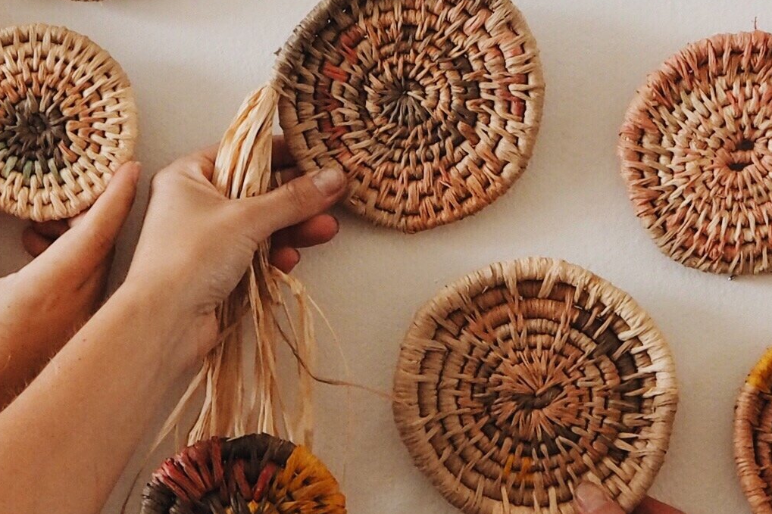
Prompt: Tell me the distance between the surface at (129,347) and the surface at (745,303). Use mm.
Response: 306

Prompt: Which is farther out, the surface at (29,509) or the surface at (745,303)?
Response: surface at (745,303)

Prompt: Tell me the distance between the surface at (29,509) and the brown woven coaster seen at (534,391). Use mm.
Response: 247

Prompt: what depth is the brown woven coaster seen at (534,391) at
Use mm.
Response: 716

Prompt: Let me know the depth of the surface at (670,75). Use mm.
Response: 724

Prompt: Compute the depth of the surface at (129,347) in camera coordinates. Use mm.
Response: 658

